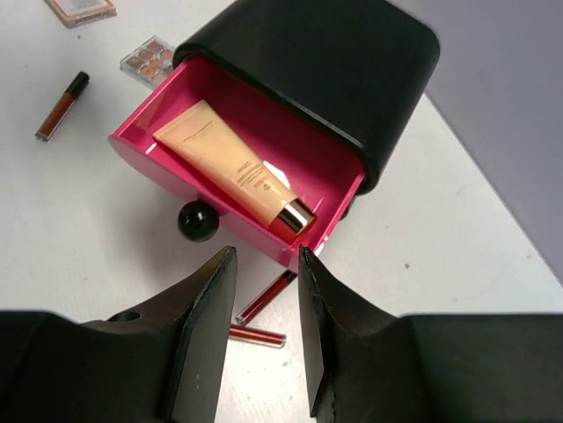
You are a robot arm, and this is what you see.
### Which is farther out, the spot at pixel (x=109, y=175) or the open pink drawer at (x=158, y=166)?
I think the spot at pixel (x=109, y=175).

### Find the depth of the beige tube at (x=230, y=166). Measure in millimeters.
About 264 mm.

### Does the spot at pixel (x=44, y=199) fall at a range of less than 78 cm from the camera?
Yep

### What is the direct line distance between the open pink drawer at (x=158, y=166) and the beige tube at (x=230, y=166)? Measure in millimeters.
roughly 53 mm

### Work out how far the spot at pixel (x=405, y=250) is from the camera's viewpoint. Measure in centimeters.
Roughly 44.8 cm from the viewpoint.

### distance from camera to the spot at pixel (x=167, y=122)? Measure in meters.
Roughly 0.286 m.

